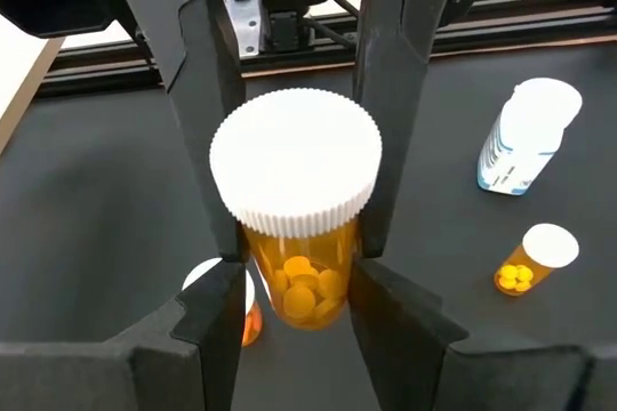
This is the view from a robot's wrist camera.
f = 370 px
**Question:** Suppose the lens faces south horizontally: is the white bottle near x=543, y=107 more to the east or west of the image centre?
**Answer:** West.

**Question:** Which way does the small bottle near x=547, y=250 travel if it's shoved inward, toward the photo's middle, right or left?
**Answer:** Left.

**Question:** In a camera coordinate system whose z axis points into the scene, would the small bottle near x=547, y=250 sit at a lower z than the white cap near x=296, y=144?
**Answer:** No.

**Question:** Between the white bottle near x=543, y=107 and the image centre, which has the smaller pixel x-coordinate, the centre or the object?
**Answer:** The centre.

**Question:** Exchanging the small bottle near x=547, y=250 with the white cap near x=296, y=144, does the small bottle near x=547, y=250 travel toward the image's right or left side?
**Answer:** Left.

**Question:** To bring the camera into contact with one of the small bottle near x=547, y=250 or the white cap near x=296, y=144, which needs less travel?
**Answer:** The white cap.

